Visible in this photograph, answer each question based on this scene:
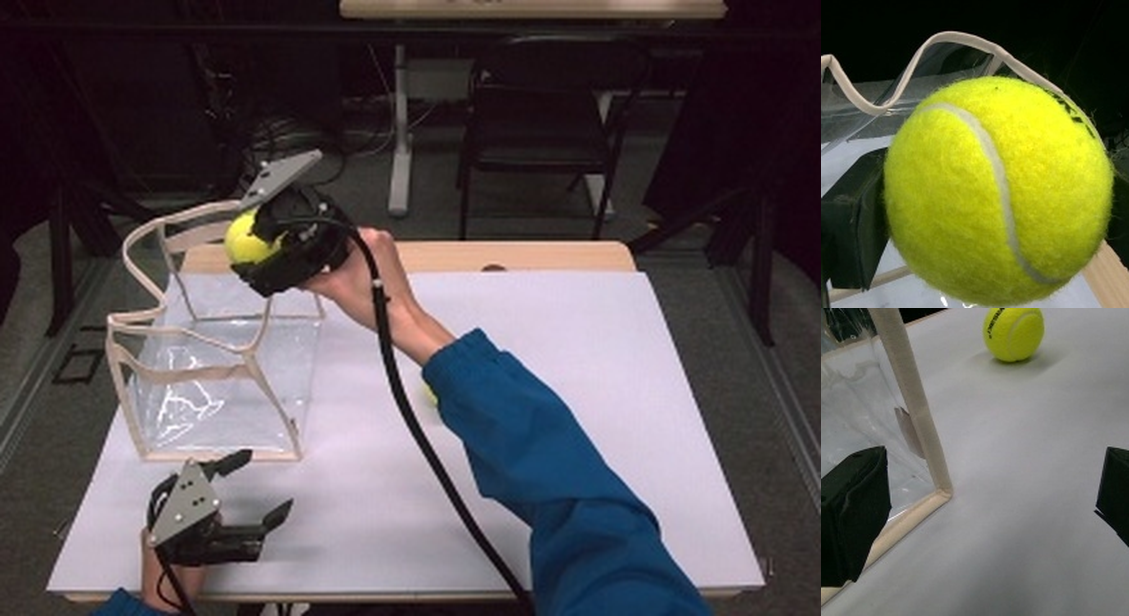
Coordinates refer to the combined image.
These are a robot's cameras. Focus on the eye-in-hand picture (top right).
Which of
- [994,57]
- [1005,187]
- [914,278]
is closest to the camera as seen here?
[1005,187]

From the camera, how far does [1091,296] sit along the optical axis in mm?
382

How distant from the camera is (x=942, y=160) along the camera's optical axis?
0.066 m

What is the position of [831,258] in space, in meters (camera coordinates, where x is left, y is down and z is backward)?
(0.034, 0.024, -0.068)

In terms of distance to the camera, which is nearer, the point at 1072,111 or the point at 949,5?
the point at 1072,111

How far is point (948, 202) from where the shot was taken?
0.066 meters

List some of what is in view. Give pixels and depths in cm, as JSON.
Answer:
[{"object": "tennis ball", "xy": [998, 191], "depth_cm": 6.3}]

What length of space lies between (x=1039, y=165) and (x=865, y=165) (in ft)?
0.166

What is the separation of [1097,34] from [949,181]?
140.8cm

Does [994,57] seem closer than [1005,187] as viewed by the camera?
No

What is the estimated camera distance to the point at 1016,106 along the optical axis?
70 millimetres

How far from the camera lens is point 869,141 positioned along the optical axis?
1.410ft

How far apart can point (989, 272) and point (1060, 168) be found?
0.092 feet

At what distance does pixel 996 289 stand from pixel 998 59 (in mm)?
254

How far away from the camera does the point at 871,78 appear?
1239 mm

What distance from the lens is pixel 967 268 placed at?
2.68 inches

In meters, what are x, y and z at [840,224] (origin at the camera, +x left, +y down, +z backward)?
(0.031, 0.016, -0.067)

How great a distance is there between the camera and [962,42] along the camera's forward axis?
281 mm
